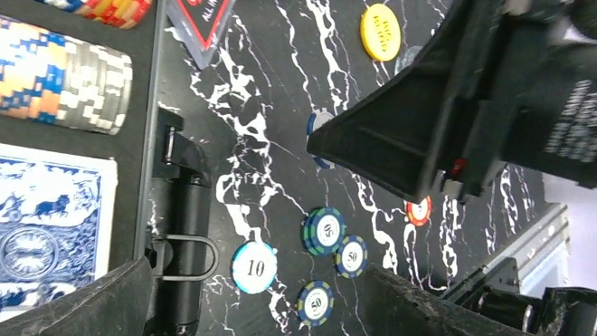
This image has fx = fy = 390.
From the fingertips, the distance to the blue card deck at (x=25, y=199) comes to 10.0 cm.
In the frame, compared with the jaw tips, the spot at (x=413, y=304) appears lower.
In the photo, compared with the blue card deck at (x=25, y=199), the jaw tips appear lower.
